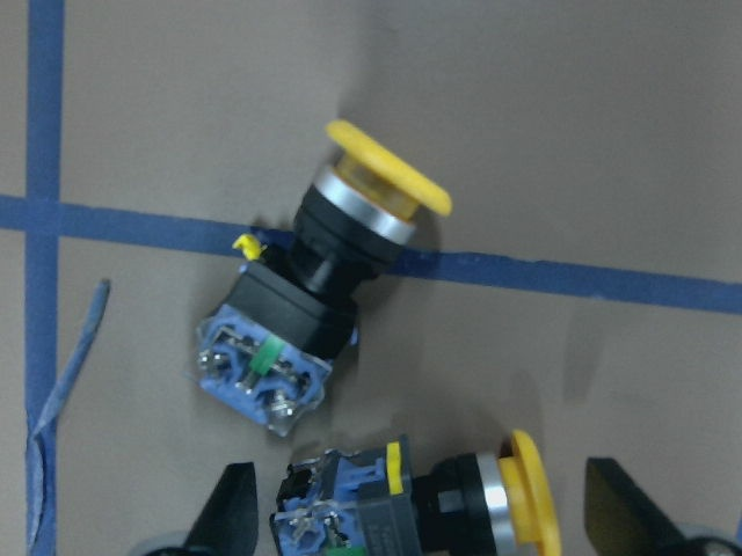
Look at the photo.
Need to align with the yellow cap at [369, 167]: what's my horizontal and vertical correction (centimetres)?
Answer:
1.3 cm to the left / 8.7 cm up
